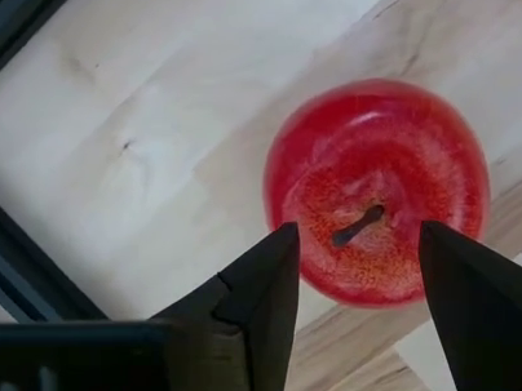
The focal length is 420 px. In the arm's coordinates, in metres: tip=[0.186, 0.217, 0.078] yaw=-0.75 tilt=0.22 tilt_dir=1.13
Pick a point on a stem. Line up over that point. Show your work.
Stem: pixel (354, 227)
Where the gripper would land: (357, 222)
Offset right in the image ≈ -0.001 m
Offset up in the image ≈ -0.001 m
Image right, in the arm's axes = (cos(yaw), sin(yaw)) = (cos(-0.75), sin(-0.75)) = (0.732, -0.682)
Image up, in the arm's axes = (-sin(yaw), cos(yaw)) = (0.682, 0.732)
Move = offset right × image right + offset up × image up = -0.001 × (0.732, -0.682) + (-0.001) × (0.682, 0.732) = (-0.001, 0.000) m
Target = tip + move = (0.186, 0.217) + (-0.001, 0.000) = (0.185, 0.217) m
Length of the move = √((-0.001)² + 0.000²) = 0.001 m
Already lined up (within 0.02 m)? 0.001 < 0.02, so yes
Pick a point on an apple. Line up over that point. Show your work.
Apple: pixel (375, 177)
Where the gripper would land: (357, 222)
Offset right in the image ≈ 0.005 m
Offset up in the image ≈ 0.014 m
Image right, in the arm's axes = (cos(yaw), sin(yaw)) = (cos(-0.75), sin(-0.75)) = (0.732, -0.682)
Image up, in the arm's axes = (-sin(yaw), cos(yaw)) = (0.682, 0.732)
Move = offset right × image right + offset up × image up = 0.005 × (0.732, -0.682) + 0.014 × (0.682, 0.732) = (0.013, 0.007) m
Target = tip + move = (0.186, 0.217) + (0.013, 0.007) = (0.199, 0.224) m
Length of the move = √(0.013² + 0.007²) = 0.015 m
Already lined up (within 0.02 m)? 0.015 < 0.02, so yes
